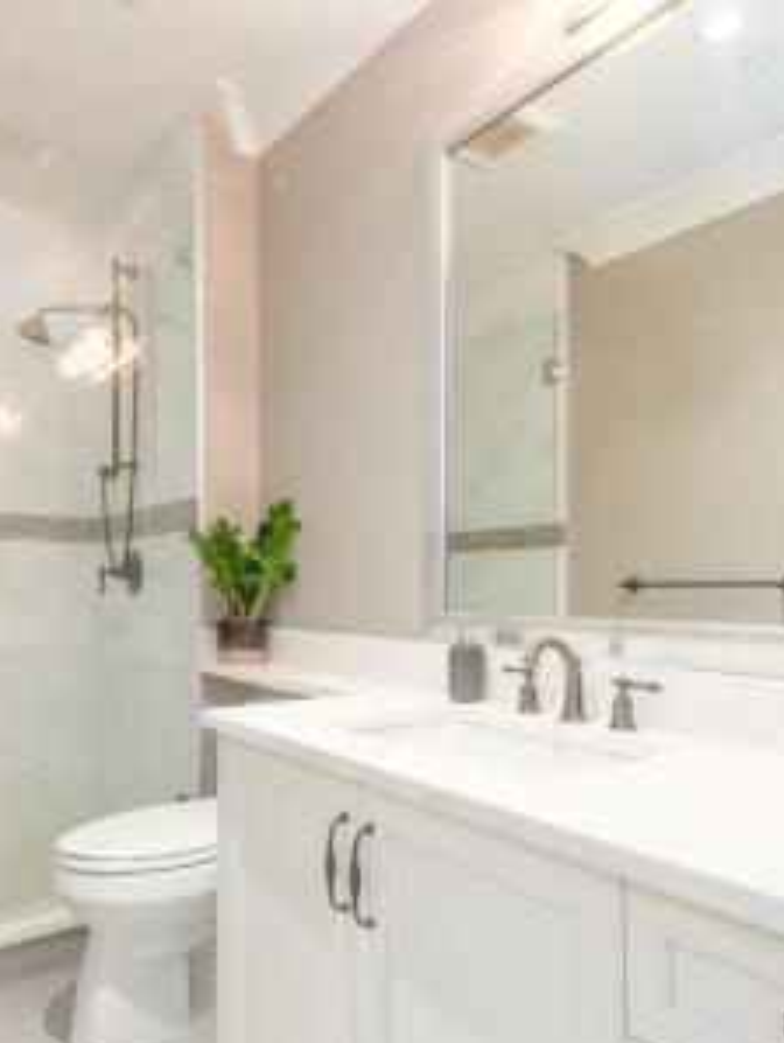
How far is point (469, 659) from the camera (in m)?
1.607
